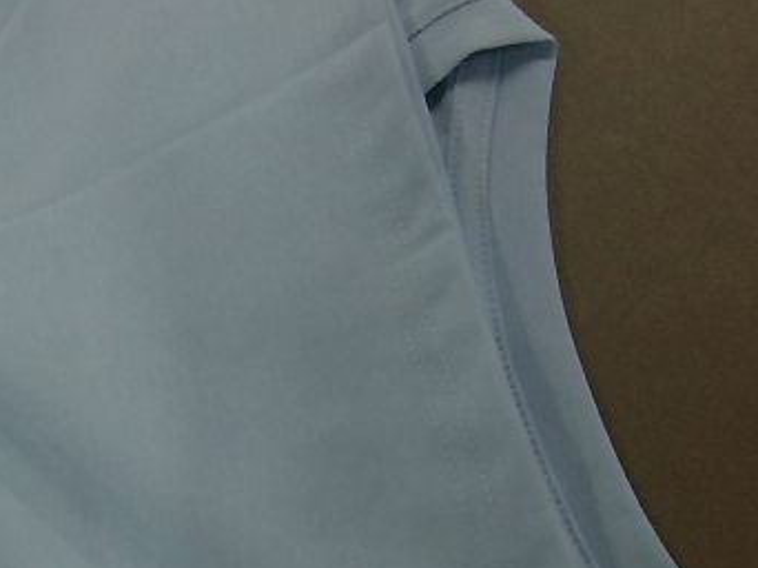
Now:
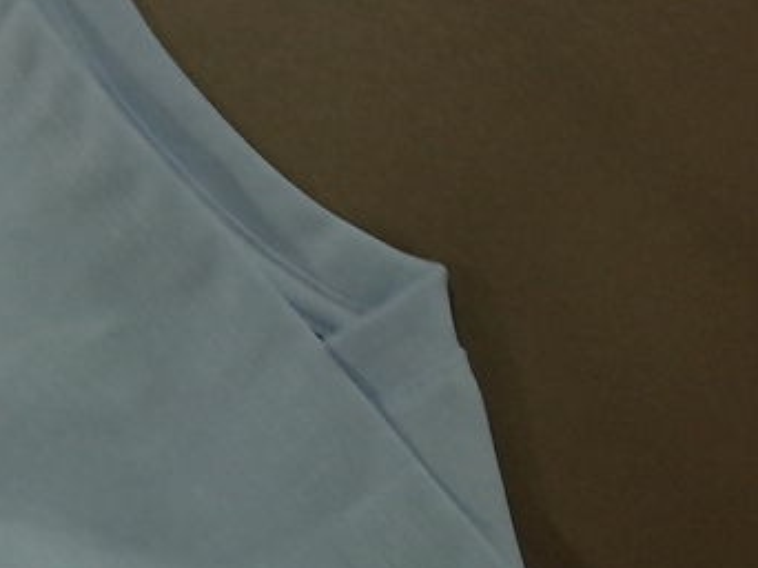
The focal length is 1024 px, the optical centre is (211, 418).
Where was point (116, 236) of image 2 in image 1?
[455, 492]
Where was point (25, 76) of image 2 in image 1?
[428, 304]
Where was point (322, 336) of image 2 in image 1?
out of view
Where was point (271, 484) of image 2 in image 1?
out of view
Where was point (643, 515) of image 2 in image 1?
out of view
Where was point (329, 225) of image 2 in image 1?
out of view
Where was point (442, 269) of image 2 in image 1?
out of view
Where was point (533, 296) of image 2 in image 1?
out of view
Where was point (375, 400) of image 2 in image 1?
out of view
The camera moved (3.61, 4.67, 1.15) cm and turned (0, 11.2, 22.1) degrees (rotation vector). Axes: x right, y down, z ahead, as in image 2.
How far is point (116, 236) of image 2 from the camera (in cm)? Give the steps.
Match in image 1: (455, 492)
Lens distortion: small
Without the rotation = (455, 492) rotated by (0, -11.2, -22.1) degrees = (265, 433)
Parallax in y = 433 - 236 = 197 px
Pixels from centre = 433 - 418 = 15 px
Depth = (focal length × move down - pixels from centre × move ahead) / parallax = (1024 × 4.67 - 15 × 1.15) / 197 = (4782.08 - 17.25) / 197 = 4764.83 / 197 = 24.2 cm
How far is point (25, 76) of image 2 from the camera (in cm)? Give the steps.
Match in image 1: (428, 304)
Lens distortion: small
Without the rotation = (428, 304) rotated by (0, -11.2, -22.1) degrees = (172, 272)
Parallax in y = 272 - 76 = 196 px
Pixels from centre = 272 - 418 = -146 px
Depth = (focal length × move down - pixels from centre × move ahead) / parallax = (1024 × 4.67 - (-146) × 1.15) / 196 = (4782.08 - (-167.9)) / 196 = 4949.98 / 196 = 25.3 cm
